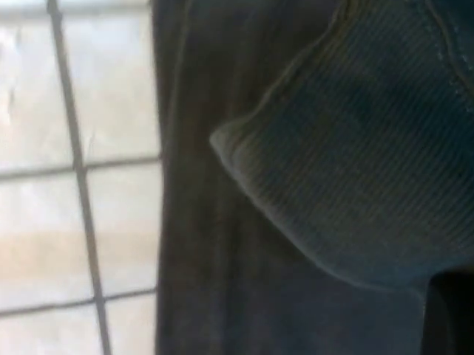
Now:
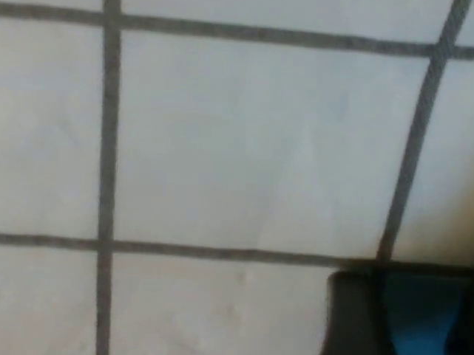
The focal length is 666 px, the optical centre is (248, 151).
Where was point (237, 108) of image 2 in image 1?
out of view
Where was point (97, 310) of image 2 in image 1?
out of view
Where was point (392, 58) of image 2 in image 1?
[77, 308]
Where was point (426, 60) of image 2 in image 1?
[96, 305]
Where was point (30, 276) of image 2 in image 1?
out of view
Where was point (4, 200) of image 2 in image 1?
out of view
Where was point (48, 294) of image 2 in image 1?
out of view
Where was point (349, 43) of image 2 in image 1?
[50, 306]
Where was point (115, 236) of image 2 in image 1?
out of view
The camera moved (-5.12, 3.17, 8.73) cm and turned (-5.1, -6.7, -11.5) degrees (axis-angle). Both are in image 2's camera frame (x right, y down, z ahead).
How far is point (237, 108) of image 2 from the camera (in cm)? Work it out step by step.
Match in image 1: out of view, so can't triangulate
Estimated depth ≈ 10.2 cm
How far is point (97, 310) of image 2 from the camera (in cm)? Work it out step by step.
Match in image 1: out of view, so can't triangulate
Estimated depth ≈ 12.2 cm
